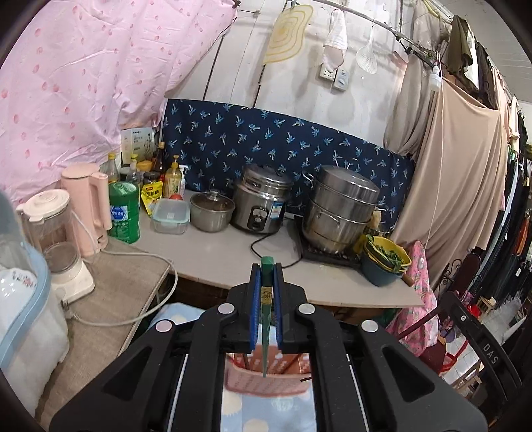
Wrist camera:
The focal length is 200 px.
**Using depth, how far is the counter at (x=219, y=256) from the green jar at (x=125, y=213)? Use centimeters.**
~35.4 cm

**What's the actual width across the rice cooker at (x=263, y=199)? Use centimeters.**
The rice cooker at (x=263, y=199): about 22.2 cm.

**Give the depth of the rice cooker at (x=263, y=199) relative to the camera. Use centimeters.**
That's 80.2 cm.

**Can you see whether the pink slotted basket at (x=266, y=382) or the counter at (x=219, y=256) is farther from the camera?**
The counter.

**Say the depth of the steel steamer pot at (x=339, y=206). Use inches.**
About 28.5 in.

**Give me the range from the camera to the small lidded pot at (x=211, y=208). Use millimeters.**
Somewhere near 768 mm.

